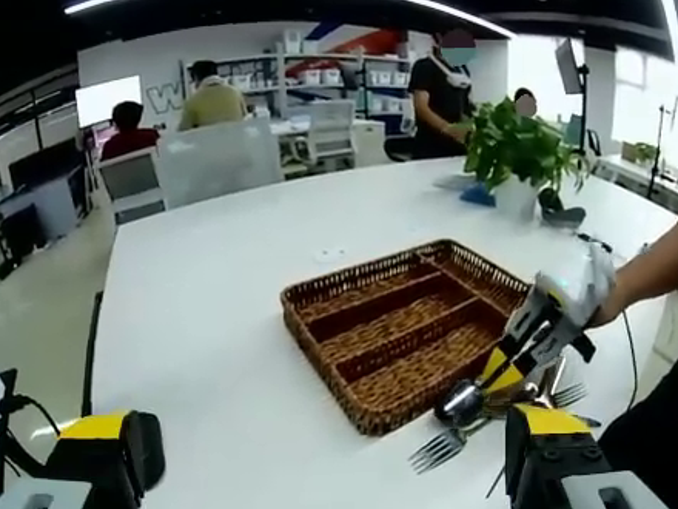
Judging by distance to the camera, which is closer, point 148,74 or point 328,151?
point 328,151

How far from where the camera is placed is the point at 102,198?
11.808 feet

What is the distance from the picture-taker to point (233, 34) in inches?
145.59

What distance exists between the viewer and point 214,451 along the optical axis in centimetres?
27.8

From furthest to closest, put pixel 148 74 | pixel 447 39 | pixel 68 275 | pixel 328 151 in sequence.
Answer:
pixel 148 74, pixel 328 151, pixel 68 275, pixel 447 39

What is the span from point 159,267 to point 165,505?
0.490m

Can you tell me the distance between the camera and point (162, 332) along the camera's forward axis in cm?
43.4

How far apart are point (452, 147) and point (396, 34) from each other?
436.5 centimetres

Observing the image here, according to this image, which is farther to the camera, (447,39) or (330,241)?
(447,39)

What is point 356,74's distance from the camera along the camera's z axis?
446.3 centimetres

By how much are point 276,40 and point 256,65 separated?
0.527 metres

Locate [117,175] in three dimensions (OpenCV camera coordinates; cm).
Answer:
(-134.5, -51.9, 162.4)

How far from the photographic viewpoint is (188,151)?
1.059 meters

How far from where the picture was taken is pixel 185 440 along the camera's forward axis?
0.929ft

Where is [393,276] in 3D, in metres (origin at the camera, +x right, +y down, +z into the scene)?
(0.097, 0.039, 0.566)

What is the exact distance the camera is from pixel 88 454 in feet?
0.194

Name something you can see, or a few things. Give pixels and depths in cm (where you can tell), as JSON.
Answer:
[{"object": "potted plant", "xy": [521, 151], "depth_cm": 73.4}, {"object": "brown wicker tray", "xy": [406, 321]}, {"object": "fork", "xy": [441, 448], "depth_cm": 28.6}, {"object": "white table", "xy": [236, 298], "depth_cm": 51.4}]

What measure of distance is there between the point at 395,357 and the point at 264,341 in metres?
0.181
